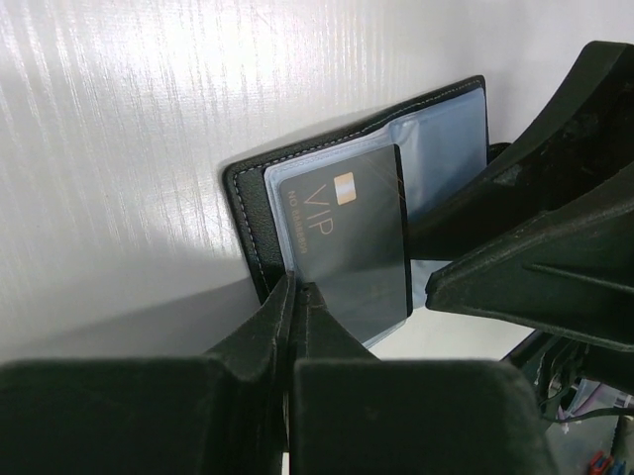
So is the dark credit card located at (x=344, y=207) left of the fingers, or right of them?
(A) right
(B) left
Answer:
A
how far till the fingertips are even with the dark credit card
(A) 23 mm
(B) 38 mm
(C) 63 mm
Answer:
A
